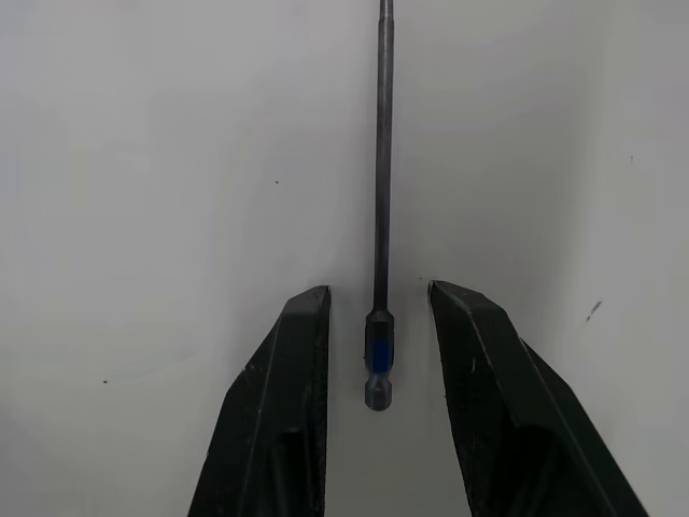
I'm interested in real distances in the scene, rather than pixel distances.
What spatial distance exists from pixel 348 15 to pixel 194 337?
0.275 ft

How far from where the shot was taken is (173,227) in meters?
0.10

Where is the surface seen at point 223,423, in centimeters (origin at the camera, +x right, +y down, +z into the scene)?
(-1.7, 2.4, 6.3)

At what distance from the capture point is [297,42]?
9.0 cm

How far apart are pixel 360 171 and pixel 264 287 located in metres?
0.04

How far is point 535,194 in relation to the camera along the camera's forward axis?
0.332 ft

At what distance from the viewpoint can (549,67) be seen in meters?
0.09

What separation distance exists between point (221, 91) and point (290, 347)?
0.193 feet

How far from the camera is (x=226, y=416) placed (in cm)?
6.4

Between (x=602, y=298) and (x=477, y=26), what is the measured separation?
0.07m

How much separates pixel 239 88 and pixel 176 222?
0.03m

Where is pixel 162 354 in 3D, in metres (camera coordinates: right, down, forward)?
(-0.046, 0.025, 0.109)

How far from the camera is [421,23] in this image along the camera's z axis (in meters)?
0.09

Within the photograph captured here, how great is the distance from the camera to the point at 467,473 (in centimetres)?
7.5

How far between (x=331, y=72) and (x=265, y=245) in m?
0.04

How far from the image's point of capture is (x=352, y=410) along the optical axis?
10.9cm

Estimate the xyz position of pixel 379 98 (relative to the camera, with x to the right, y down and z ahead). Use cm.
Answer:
(0.9, -3.5, 9.2)

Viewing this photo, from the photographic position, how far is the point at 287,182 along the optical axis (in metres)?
0.10
